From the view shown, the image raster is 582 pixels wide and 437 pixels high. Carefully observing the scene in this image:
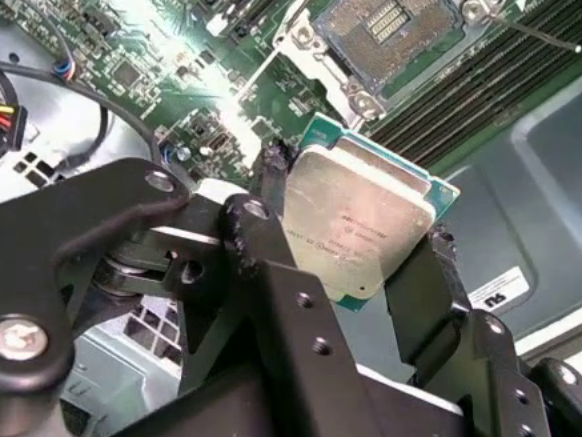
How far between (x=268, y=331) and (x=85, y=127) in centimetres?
28.2

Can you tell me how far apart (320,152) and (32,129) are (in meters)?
0.26

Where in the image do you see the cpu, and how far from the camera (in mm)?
[354, 229], 147 mm

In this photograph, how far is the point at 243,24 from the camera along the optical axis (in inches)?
10.64

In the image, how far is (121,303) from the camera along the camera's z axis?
4.01 inches

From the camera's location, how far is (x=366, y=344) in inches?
10.24

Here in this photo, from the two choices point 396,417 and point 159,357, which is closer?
point 396,417

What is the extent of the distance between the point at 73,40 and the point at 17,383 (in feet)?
0.87

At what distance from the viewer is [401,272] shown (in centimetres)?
15.2

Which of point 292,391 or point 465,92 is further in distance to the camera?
point 465,92

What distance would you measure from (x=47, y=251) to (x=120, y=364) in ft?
0.80

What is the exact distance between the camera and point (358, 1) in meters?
0.26

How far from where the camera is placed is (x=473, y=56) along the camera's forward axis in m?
0.28

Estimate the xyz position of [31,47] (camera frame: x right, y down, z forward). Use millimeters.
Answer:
(-142, -94, 298)

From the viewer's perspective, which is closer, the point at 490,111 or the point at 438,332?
the point at 438,332

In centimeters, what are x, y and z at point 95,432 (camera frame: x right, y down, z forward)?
(-12.3, 13.5, 32.8)

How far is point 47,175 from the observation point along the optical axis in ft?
1.07

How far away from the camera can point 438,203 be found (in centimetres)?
14.4
